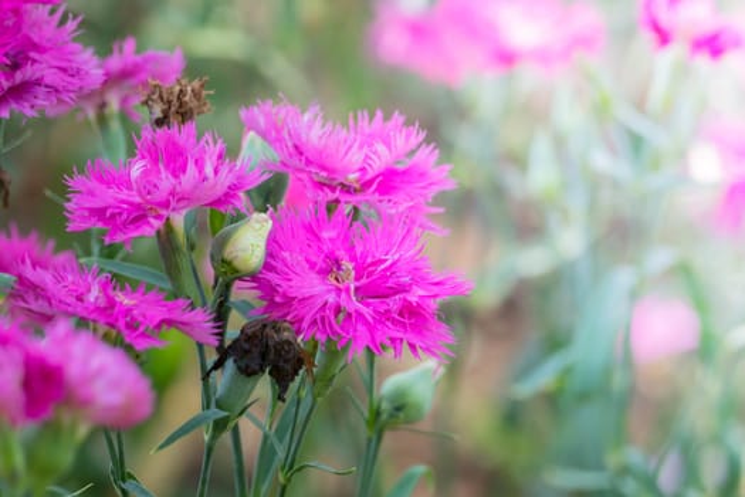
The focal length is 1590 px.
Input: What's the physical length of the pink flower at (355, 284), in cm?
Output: 4.0 cm
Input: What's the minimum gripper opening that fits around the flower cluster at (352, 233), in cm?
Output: 4.5 cm
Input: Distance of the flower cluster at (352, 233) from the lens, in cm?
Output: 32.2 cm
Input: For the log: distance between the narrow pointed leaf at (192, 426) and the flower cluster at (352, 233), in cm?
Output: 5.0 cm
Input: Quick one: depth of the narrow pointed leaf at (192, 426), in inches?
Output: 12.4 in
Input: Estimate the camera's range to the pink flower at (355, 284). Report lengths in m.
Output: 0.314 m
